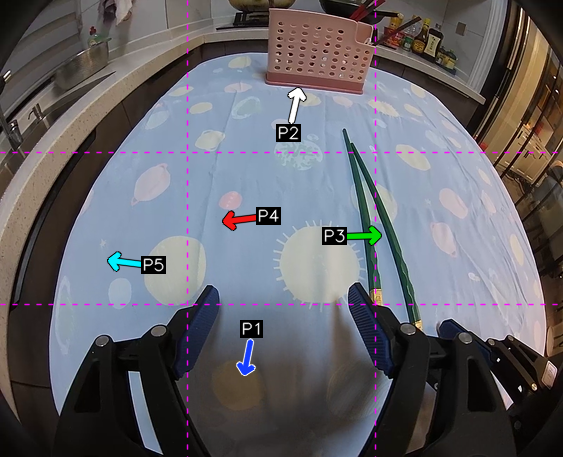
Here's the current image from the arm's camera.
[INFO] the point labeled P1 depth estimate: 11.1 centimeters.
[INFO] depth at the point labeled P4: 16.7 centimeters.
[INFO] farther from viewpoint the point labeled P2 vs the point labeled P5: The point labeled P2.
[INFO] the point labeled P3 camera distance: 17.1 centimeters.
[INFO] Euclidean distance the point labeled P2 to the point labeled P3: 27.3 centimeters.
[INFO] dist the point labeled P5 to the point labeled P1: 14.0 centimeters.
